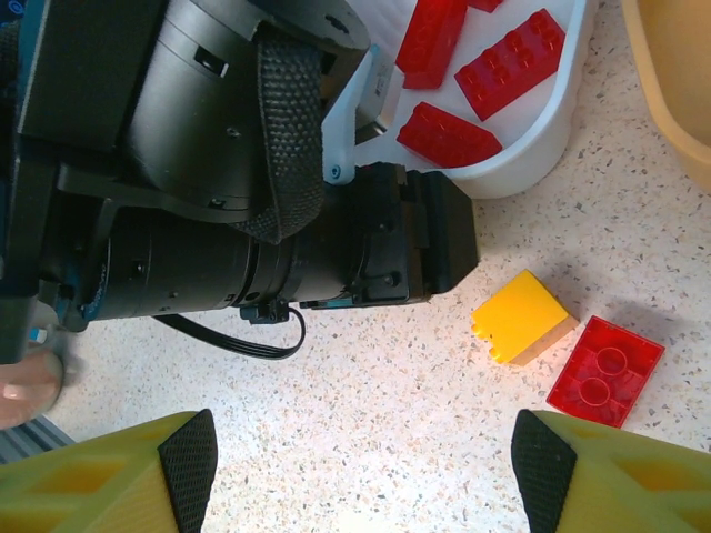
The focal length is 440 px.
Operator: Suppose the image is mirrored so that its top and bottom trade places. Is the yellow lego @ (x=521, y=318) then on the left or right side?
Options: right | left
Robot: right
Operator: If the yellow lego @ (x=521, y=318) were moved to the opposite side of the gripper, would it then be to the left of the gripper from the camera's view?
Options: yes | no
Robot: yes
